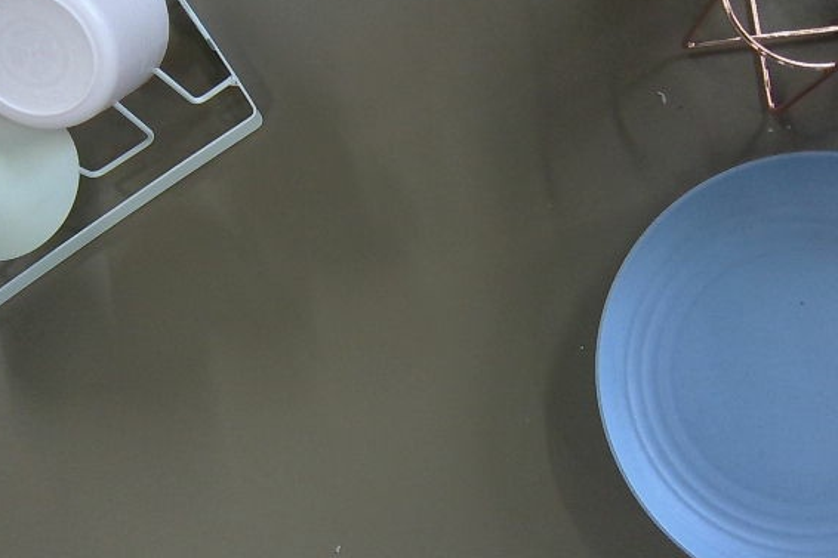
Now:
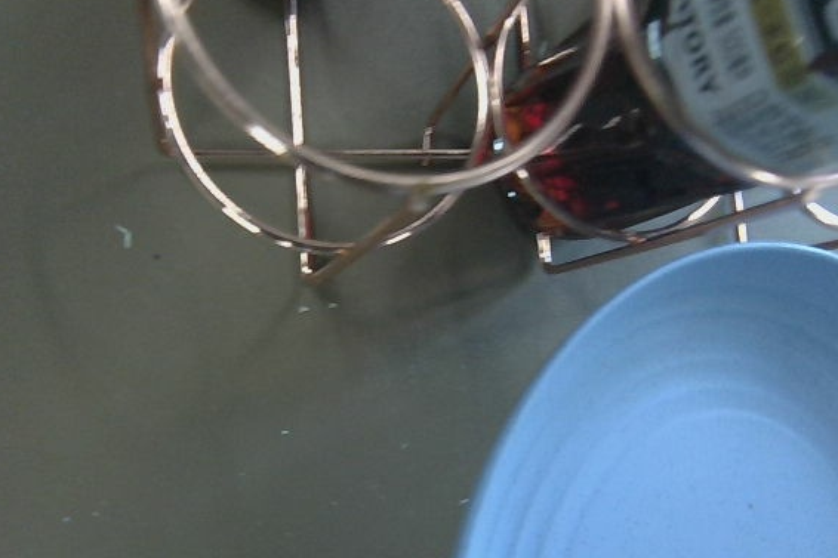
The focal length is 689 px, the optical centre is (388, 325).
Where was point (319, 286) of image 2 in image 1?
[778, 115]
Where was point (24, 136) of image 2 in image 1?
[605, 49]
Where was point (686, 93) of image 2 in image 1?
out of view
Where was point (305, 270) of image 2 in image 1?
[772, 105]
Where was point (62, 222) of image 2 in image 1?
[628, 93]
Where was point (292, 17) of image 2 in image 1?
out of view
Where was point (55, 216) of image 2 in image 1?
[624, 90]
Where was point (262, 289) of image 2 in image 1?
[744, 120]
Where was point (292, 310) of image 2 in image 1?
[763, 131]
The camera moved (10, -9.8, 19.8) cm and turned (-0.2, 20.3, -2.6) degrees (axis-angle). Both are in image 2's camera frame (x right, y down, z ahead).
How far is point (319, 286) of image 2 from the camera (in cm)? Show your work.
In image 1: (778, 115)
Lens distortion: small
Without the rotation = (778, 115) rotated by (0.2, -20.3, 2.6) degrees = (508, 148)
Parallax in x = 508 - 319 = 189 px
Pixels from centre = 508 - 388 = 120 px
Depth = (focal length * move right - pixels from centre * move ahead) / parallax = (689 * 10 - 120 * 19.8) / 189 = (6890 - 2376) / 189 = 4514 / 189 = 23.9 cm
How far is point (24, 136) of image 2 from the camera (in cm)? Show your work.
In image 1: (605, 49)
Lens distortion: small
Without the rotation = (605, 49) rotated by (0.2, -20.3, 2.6) degrees = (366, 64)
Parallax in x = 366 - 24 = 342 px
Pixels from centre = 366 - 388 = -22 px
Depth = (focal length * move right - pixels from centre * move ahead) / parallax = (689 * 10 - (-22) * 19.8) / 342 = (6890 - (-435.6)) / 342 = 7325.6 / 342 = 21.4 cm
